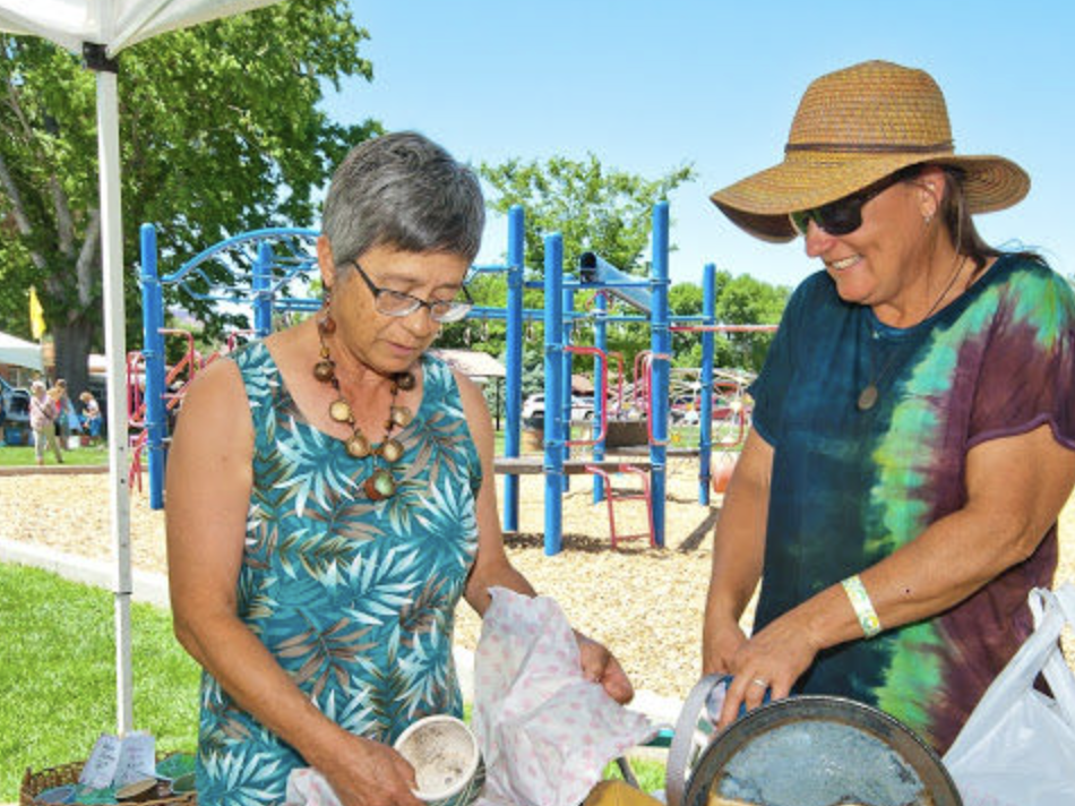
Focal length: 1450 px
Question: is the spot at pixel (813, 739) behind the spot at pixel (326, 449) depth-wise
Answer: No

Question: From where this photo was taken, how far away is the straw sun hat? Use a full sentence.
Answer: From the viewpoint of this photo, the straw sun hat is 1.95 metres away.

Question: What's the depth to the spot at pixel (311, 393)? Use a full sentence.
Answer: The spot at pixel (311, 393) sits 2.02 metres from the camera.

